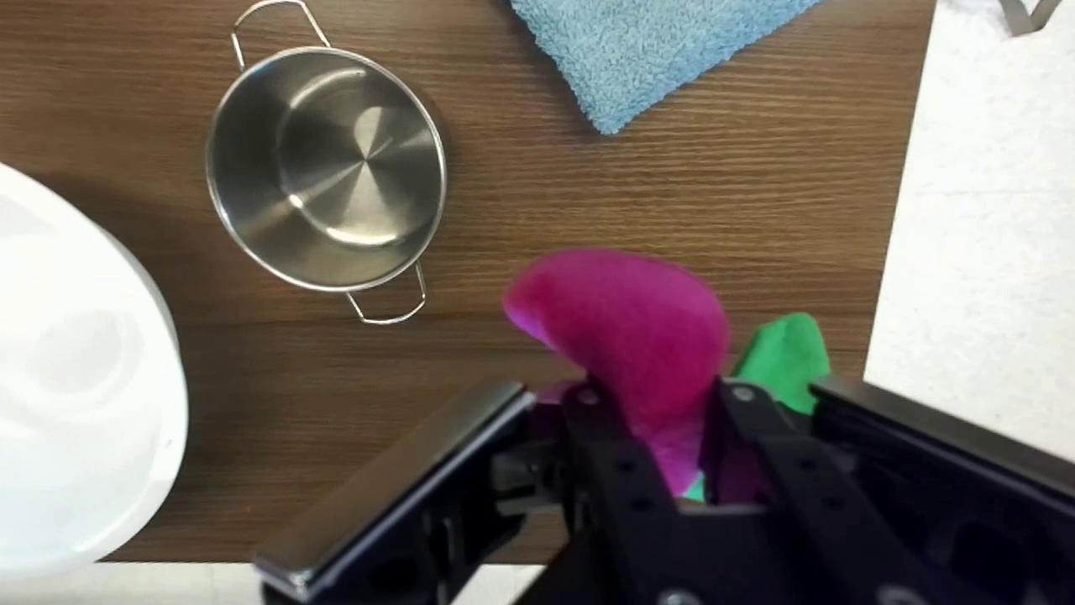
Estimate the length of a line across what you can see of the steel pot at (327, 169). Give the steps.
True size ≈ 10.4 cm
Edge pixels: (209, 137), (446, 183)
Apparent size = sqrt((446 - 209)^2 + (183 - 137)^2) = 241 px
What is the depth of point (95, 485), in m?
0.31
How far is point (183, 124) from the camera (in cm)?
30.2
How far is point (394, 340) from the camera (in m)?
0.34
